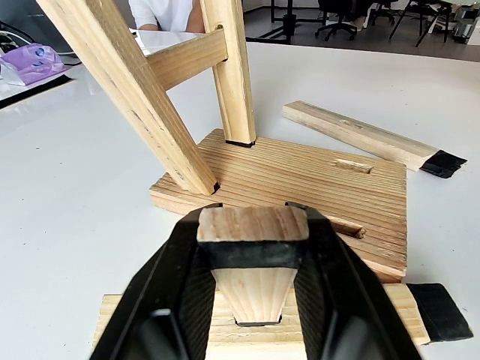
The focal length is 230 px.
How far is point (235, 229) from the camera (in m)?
0.067
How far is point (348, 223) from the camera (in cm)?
18.0
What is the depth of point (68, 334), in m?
0.151
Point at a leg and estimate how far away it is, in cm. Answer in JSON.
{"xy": [110, 52], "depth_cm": 12.3}
